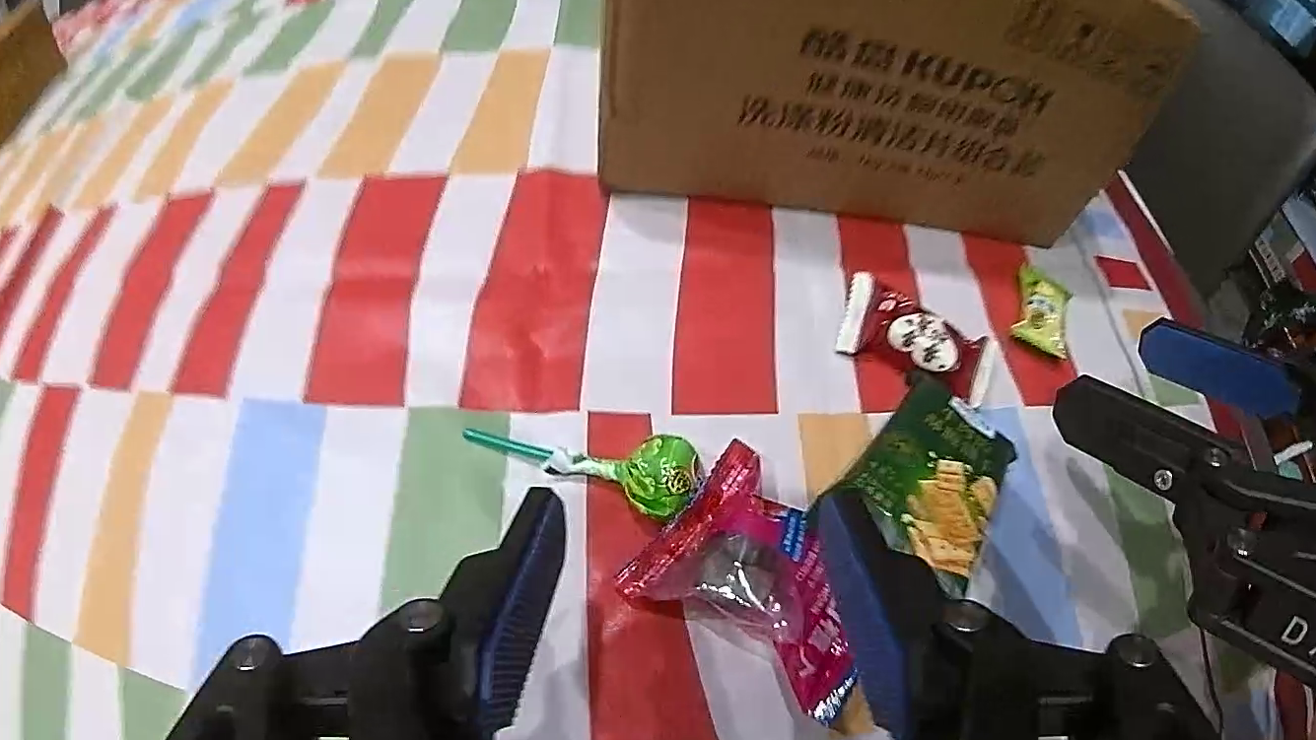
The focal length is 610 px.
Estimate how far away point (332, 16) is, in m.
0.33
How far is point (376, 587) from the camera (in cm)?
15.8
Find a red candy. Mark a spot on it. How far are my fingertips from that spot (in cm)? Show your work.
Where the fingertips would meet: at (690, 505), depth: about 13.1 cm
Red candy: at (887, 323), depth: about 21.6 cm
Ahead = object depth - fingertip depth = 21.6 - 13.1 = 8.5 cm
Right of the fingertips: about 7.3 cm
Down from the fingertips: about -4.4 cm
Distance = sqrt(ahead^2 + right^2 + down^2) = sqrt(8.5^2 + 7.3^2 + (-4.4)^2) = 12.0 cm
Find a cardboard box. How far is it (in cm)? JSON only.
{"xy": [844, 21], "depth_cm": 17.5}
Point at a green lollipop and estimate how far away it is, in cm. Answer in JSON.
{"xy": [658, 479], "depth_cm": 16.8}
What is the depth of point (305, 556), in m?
0.16
